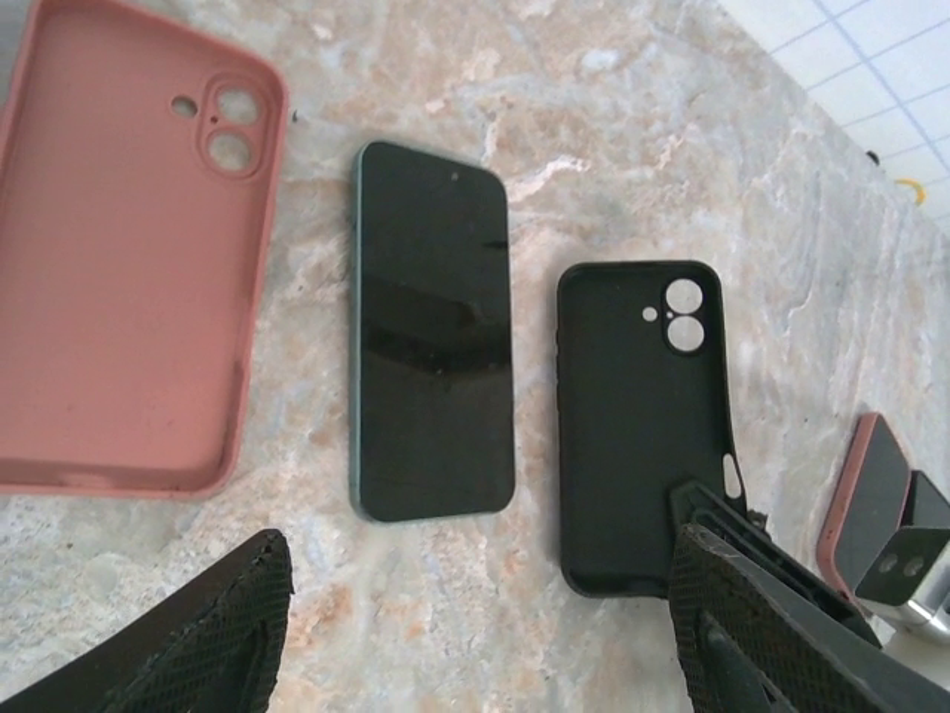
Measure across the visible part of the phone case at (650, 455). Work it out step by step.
Actual size ≈ 15.2 cm
Edges: (647, 263), (653, 596)
Size in pixels = sqrt((653 - 647)^2 + (596 - 263)^2) = 333 px
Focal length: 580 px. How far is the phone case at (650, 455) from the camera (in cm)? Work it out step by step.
Distance = focal length * actual size / size in pixels = 580 * 15.2 / 333 = 26.5 cm
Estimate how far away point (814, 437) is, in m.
0.41
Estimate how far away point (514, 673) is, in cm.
23.9
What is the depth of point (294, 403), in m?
0.20
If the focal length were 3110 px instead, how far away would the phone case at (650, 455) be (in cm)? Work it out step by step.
Distance = focal length * actual size / size in pixels = 3110 * 15.2 / 333 = 142.0 cm
